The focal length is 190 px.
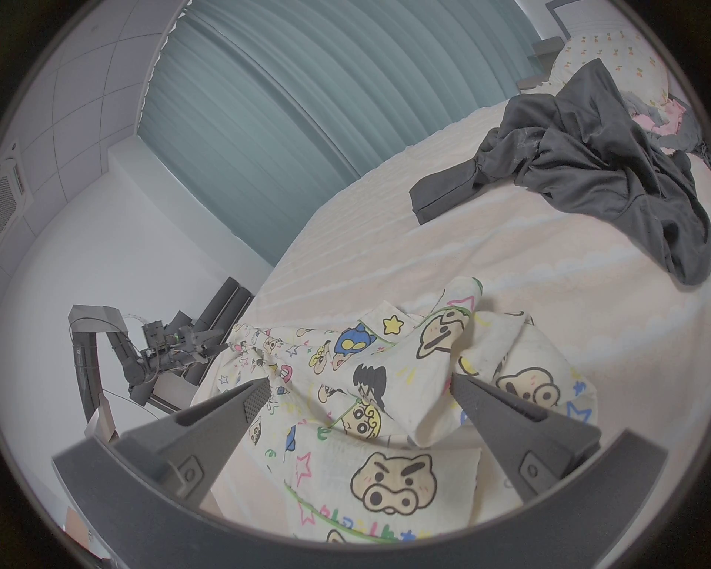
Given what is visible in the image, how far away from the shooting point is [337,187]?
1490mm

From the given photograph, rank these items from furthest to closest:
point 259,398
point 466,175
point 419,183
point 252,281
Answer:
point 252,281 → point 419,183 → point 466,175 → point 259,398

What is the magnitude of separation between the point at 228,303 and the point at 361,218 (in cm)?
201.2

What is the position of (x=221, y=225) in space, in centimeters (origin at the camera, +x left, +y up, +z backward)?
(166.0, 73.3, -201.4)

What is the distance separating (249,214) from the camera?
1897 millimetres

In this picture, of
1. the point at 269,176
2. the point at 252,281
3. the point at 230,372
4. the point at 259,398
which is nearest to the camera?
the point at 259,398

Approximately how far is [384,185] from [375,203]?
0.432ft

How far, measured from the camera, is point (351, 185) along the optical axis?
1.132 m

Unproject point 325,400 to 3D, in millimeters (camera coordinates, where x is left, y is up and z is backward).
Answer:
(32, -126, -188)

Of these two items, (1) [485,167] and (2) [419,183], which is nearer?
(1) [485,167]

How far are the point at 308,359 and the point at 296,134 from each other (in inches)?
63.71

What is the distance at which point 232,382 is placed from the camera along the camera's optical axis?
36.7 cm

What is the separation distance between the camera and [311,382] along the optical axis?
8.80 inches

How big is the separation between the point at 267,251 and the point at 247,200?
2.384ft

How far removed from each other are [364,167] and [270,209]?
1.096 metres

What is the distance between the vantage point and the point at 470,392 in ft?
0.245

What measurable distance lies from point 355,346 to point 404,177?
550 millimetres

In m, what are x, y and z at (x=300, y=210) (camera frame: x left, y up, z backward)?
(0.531, 0.729, -1.757)

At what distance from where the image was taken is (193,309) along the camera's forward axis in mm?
1637

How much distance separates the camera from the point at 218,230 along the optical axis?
1.974m

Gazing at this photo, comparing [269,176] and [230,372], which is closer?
[230,372]

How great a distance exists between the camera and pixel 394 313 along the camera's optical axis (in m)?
0.204
